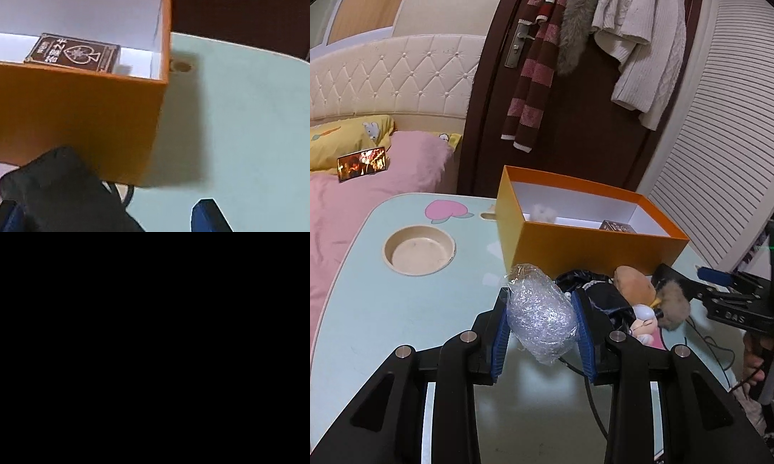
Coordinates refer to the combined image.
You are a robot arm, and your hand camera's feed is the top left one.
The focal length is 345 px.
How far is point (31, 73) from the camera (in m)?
0.13
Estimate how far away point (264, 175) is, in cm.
18.2
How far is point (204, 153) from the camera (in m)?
0.19
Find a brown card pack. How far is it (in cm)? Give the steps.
Position in the image: (73, 54)
Edge pixels: (32, 47), (117, 59)
Span in pixels = sqrt((117 - 32)^2 + (59 - 47)^2) = 86 px
True span ≈ 5.5 cm
Depth = focal length * true span / span in pixels = 345 * 5.5 / 86 = 22.1 cm
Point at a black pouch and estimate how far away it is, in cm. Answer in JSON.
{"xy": [73, 219], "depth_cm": 12.8}
